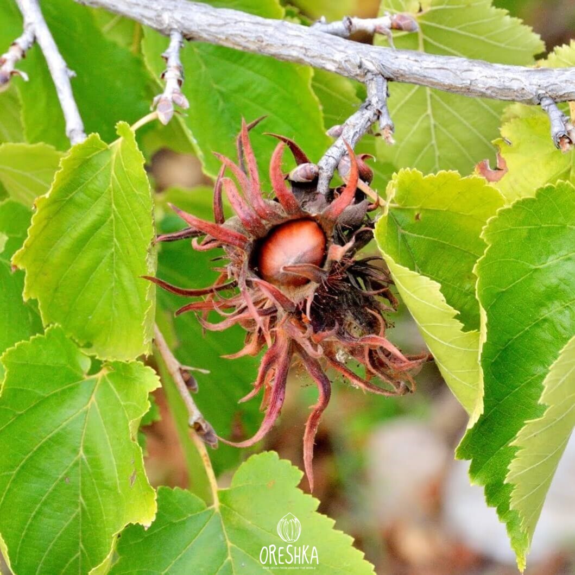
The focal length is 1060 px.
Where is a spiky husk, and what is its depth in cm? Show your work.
Position in the image: (297, 306)
Opposite edges: (242, 122), (311, 487)
Apparent size = sqrt((311 - 242)^2 + (487 - 122)^2) = 371 px
Real size: about 7.9 cm
Distance = focal length * real size / apparent size = 1060 * 7.9 / 371 = 22.6 cm
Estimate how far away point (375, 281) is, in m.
0.234
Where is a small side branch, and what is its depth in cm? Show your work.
Position in the image: (184, 390)
Opposite edges: (155, 327), (212, 446)
Apparent size = sqrt((212 - 155)^2 + (446 - 327)^2) = 132 px
Real size: about 3.6 cm
Distance = focal length * real size / apparent size = 1060 * 3.6 / 132 = 28.9 cm
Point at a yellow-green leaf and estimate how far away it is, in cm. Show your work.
Position in the image: (441, 266)
Opposite edges: (427, 176), (472, 418)
Apparent size = sqrt((472 - 427)^2 + (418 - 176)^2) = 246 px
Real size: about 5.3 cm
Distance = focal length * real size / apparent size = 1060 * 5.3 / 246 = 22.8 cm
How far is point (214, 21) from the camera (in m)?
0.276
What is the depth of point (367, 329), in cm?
23.0
